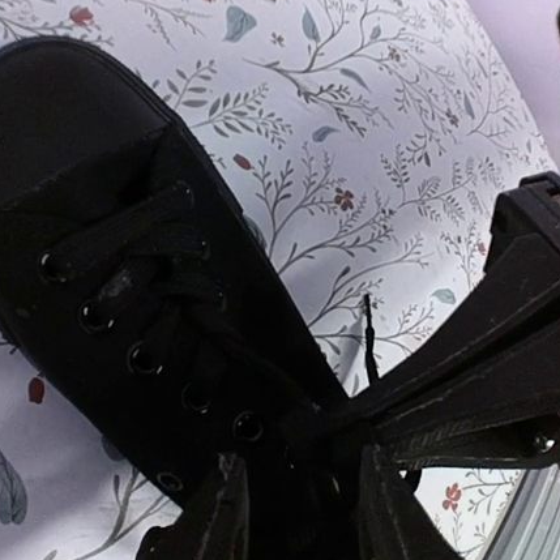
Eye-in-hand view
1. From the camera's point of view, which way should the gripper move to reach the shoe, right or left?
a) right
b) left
b
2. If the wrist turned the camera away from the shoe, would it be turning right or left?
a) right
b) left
a
